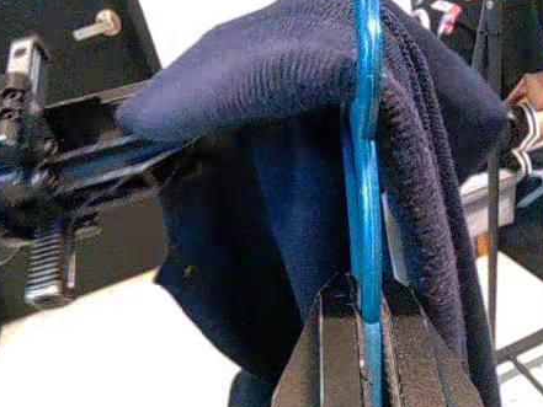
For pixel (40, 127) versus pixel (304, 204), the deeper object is pixel (40, 127).
